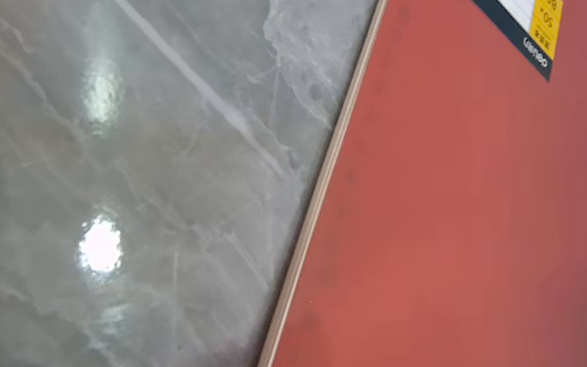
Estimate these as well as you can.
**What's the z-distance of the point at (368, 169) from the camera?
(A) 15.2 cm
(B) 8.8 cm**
(A) 15.2 cm

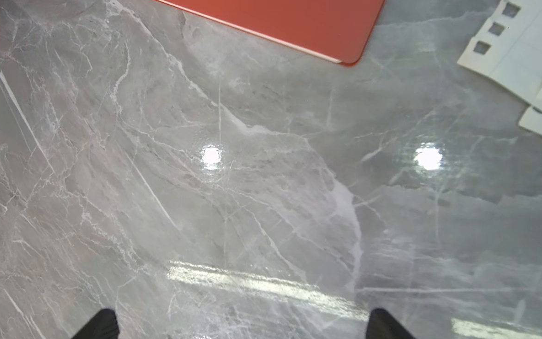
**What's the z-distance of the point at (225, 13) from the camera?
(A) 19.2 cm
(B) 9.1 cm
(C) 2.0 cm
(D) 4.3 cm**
(A) 19.2 cm

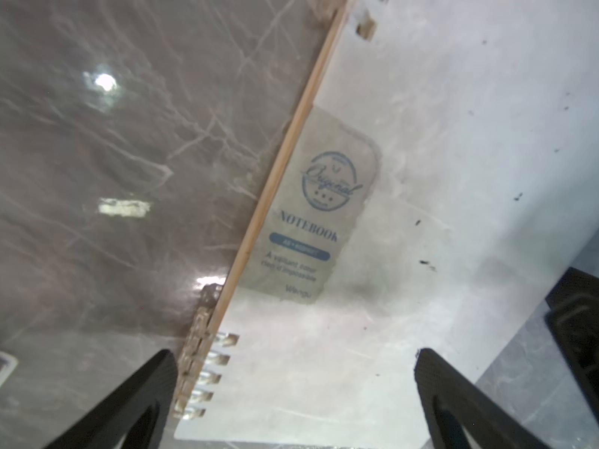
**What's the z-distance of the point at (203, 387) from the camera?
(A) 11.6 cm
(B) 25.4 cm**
(A) 11.6 cm

